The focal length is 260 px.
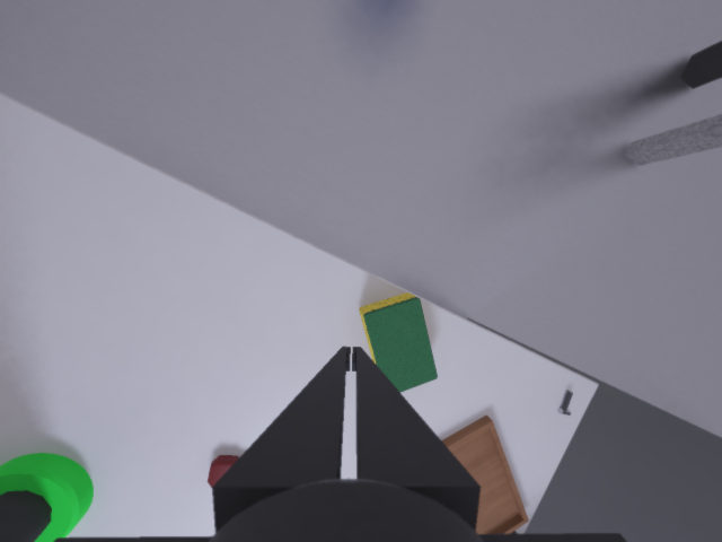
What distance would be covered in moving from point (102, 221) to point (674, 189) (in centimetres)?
223.4

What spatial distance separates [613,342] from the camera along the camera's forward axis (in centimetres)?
140.3

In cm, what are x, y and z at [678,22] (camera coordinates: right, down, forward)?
(154.4, -121.0, 126.6)

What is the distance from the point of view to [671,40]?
127.0 cm

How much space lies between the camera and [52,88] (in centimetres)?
83.3

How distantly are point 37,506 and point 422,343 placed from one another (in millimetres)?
377

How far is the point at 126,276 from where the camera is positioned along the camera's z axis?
247 millimetres

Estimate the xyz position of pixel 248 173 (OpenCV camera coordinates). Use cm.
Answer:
(-41.8, -36.3, 96.9)

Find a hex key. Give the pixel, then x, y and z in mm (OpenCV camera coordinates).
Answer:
[565,403], at (284, 184, 361)

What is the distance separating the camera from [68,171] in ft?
0.76

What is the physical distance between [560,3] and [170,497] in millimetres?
1966

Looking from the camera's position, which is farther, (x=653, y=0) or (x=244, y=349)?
(x=653, y=0)

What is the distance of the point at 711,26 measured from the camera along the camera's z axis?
130.7 centimetres

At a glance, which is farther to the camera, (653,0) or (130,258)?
(653,0)

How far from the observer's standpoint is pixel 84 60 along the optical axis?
33.09 inches

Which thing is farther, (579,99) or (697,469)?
(579,99)

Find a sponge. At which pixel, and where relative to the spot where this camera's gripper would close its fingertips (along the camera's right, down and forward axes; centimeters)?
[399, 340], offset (4.7, 2.2, 10.9)

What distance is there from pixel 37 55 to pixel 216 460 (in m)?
1.34

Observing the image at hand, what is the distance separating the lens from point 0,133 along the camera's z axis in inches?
8.60
